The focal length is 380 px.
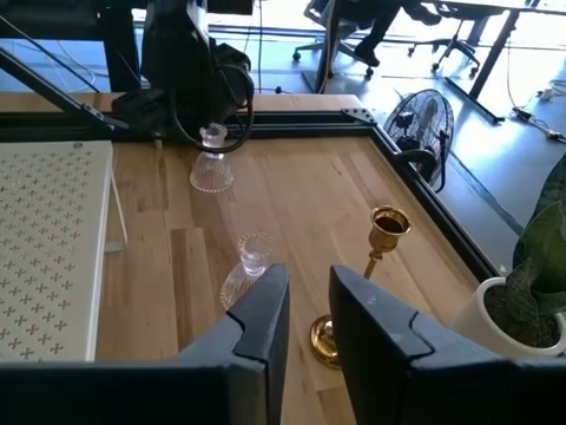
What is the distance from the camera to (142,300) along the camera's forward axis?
0.442 metres

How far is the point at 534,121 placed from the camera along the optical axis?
10.489 feet

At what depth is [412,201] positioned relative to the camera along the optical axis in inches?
25.89

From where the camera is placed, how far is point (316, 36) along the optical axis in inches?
139.30

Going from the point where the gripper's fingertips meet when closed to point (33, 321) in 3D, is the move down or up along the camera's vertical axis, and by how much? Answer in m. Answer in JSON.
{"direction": "down", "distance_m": 0.052}

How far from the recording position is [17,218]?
0.996 ft

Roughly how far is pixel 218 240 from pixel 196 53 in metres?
0.252

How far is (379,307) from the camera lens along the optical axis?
7.7 cm

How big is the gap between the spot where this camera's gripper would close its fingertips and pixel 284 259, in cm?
41.3

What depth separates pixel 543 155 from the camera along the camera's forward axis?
9.256ft

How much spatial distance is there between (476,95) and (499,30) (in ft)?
1.744

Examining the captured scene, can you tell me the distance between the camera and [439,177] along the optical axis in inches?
84.28

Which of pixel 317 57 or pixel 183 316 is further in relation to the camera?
pixel 317 57

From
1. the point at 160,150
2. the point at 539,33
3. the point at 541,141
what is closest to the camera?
the point at 160,150

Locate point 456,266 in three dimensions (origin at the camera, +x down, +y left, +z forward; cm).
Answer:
(7.8, -25.3, 55.6)

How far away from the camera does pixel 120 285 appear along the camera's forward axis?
0.454 metres

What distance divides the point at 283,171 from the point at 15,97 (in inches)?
20.67

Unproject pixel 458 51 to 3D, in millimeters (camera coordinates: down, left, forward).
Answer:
(-1692, -1838, 4009)

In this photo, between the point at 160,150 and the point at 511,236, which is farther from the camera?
the point at 511,236

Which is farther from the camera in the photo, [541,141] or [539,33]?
[539,33]

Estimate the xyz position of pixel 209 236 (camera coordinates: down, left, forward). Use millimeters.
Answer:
(34, 103, 532)

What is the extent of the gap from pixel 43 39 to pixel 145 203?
66.4cm

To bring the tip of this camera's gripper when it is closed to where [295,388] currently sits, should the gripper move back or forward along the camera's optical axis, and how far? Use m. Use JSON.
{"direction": "forward", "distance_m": 0.285}

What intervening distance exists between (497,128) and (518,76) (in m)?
1.416

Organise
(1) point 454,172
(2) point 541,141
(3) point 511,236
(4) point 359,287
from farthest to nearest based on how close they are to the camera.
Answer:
(2) point 541,141
(1) point 454,172
(3) point 511,236
(4) point 359,287

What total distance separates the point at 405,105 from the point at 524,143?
66.28 inches

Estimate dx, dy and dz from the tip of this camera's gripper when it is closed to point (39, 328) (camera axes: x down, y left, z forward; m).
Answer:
(0.056, 0.165, 0.131)
